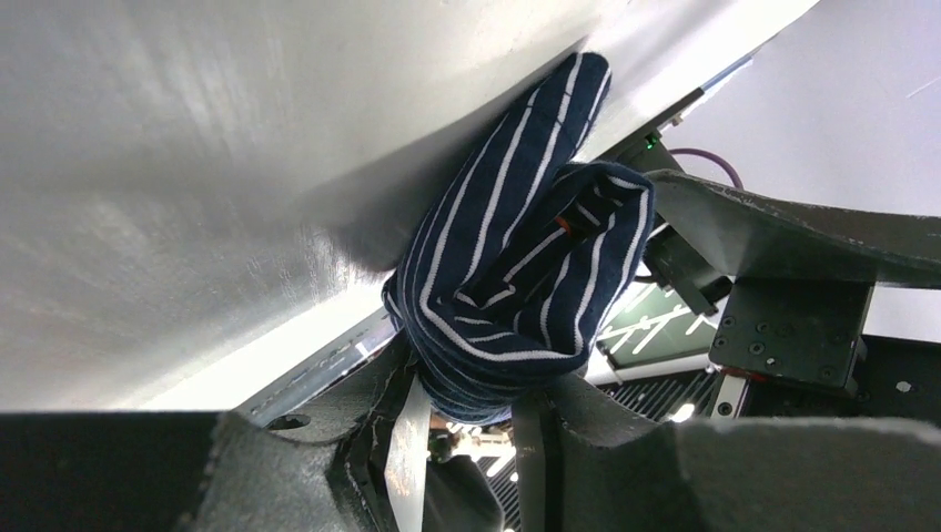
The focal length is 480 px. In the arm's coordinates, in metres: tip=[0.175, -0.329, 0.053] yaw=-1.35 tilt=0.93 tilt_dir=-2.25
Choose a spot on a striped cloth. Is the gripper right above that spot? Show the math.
Striped cloth: pixel (504, 287)
Going straight down, the gripper lands at: (405, 249)
Offset right in the picture: about 0.014 m
Offset up in the picture: about 0.040 m (as if seen from straight overhead; perspective puts the point's pixel below the landing spot)
Picture right, in the arm's axes = (cos(yaw), sin(yaw)) = (cos(-1.35), sin(-1.35)) = (0.219, -0.976)
Picture up, in the arm's axes = (-sin(yaw), cos(yaw)) = (0.976, 0.219)
Move = offset right * picture right + offset up * picture up = 0.014 * (0.219, -0.976) + 0.040 * (0.976, 0.219) = (0.042, -0.005) m
New position = tip + move = (0.175, -0.329) + (0.042, -0.005) = (0.217, -0.334) m
Distance to move = sqrt(0.042^2 + (-0.005)^2) = 0.042 m
Lined up (within 0.02 m)? 0.042 >= 0.02, so no
